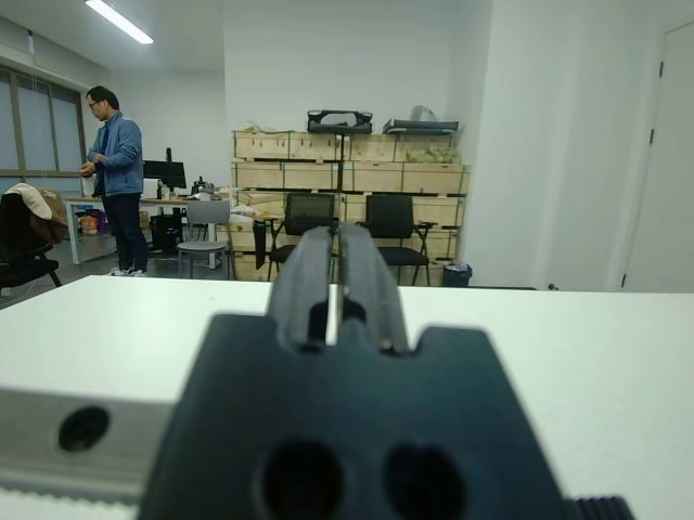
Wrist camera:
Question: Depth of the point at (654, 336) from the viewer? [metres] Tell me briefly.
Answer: Depth: 0.46 m.

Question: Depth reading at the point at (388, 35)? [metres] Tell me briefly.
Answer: 2.85 m, roughly.

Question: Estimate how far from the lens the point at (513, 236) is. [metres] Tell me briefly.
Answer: Close to 2.49 m.

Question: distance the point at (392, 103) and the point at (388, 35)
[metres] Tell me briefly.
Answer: About 0.57 m, straight-line.

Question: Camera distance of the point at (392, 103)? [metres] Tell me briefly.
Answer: Close to 2.97 m.

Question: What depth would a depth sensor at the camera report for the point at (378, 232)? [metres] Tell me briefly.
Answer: About 2.52 m.

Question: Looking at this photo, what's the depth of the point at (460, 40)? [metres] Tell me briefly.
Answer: Maybe 2.70 m.

